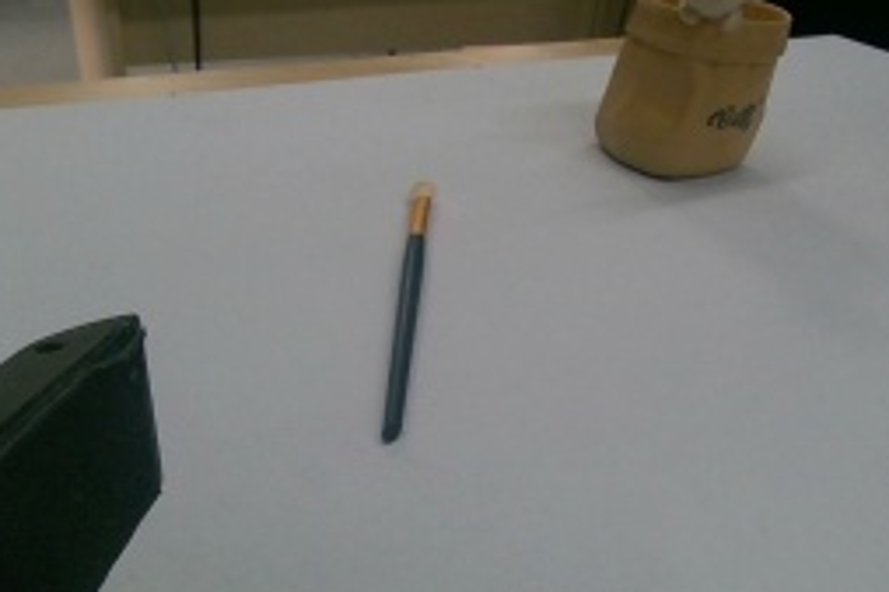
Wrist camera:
Teleop here, how wide is the tan cup at column 680, row 113 so I can set the jaws?
Roughly 7.8 cm

